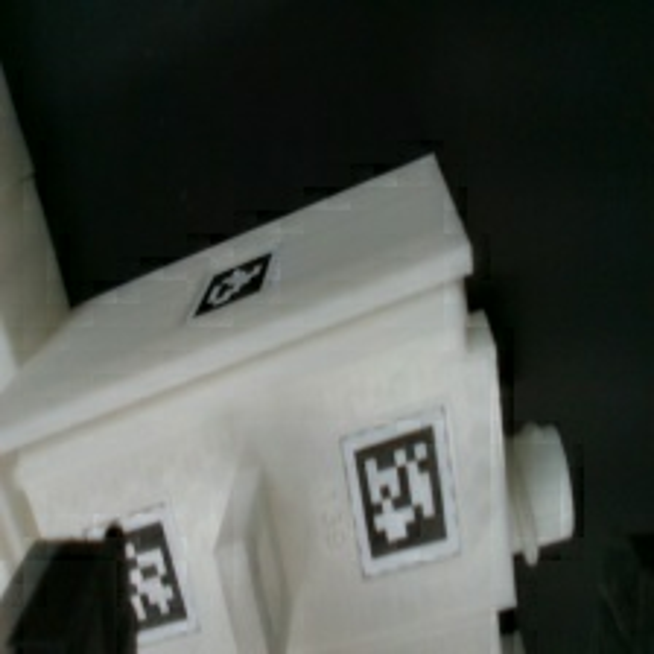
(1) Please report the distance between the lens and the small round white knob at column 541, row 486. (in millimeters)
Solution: 137
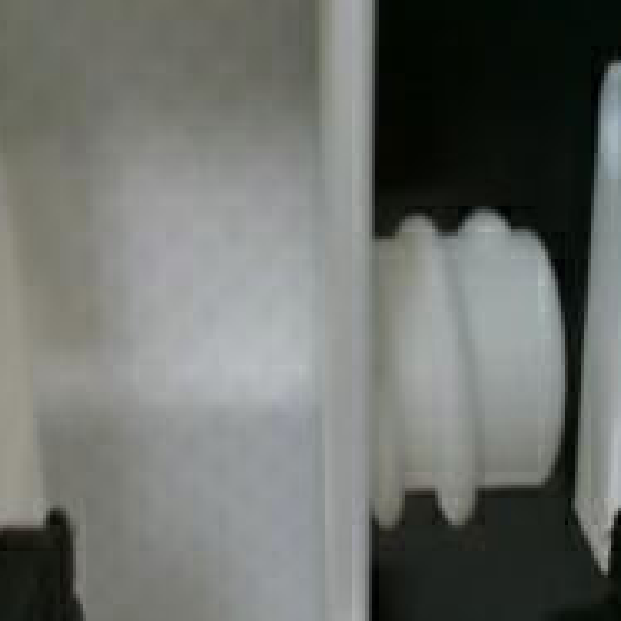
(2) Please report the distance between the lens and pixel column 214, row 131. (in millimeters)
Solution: 96
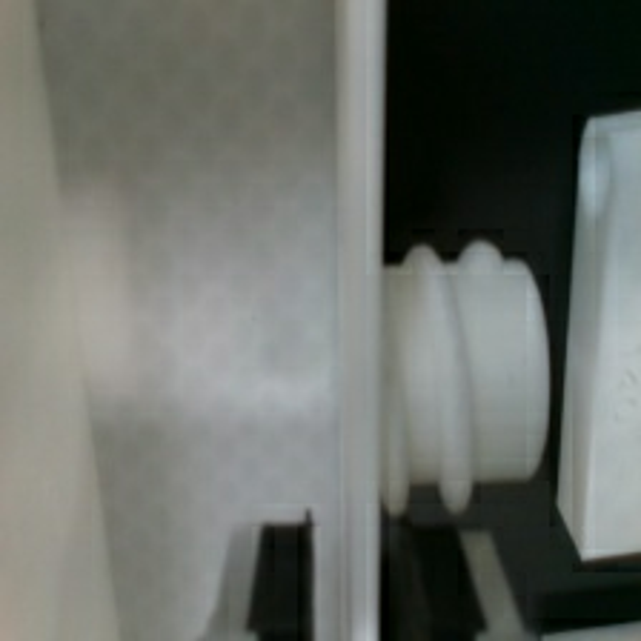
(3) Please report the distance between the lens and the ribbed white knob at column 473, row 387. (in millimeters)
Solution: 64
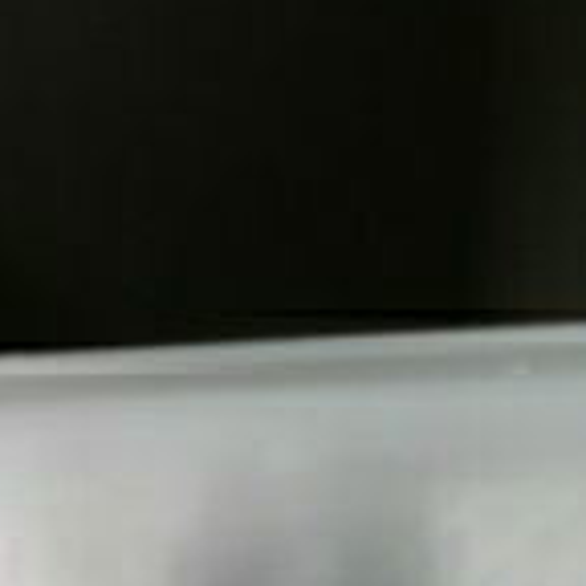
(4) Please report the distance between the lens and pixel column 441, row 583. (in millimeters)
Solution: 110
